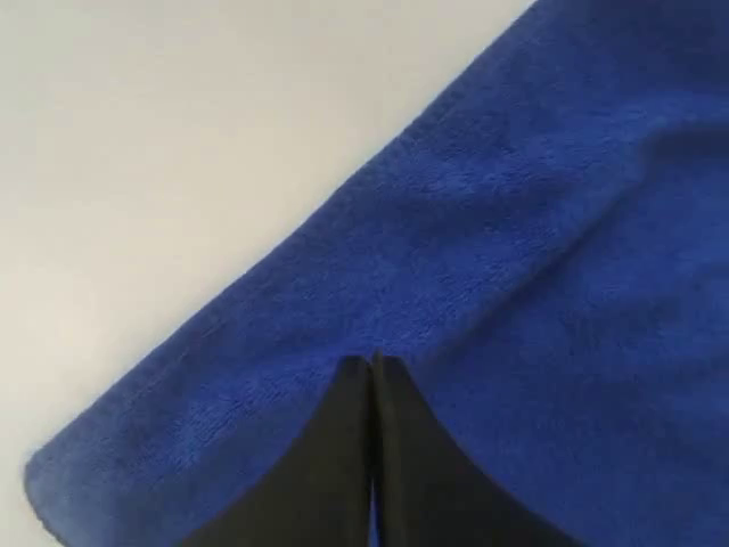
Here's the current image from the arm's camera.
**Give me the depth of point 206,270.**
6.7 in

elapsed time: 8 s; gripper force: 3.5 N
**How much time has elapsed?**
8 s

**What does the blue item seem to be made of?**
Soft, fuzzy fabric

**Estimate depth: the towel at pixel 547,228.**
7.2 in

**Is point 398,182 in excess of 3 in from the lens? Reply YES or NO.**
YES

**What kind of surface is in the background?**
A plain off-white surface

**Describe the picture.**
A blue cloth with a soft fold lies on a plain off-white surface, with dark gripper fingers at the bottom of the view.

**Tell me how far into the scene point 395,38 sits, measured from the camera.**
7.2 in

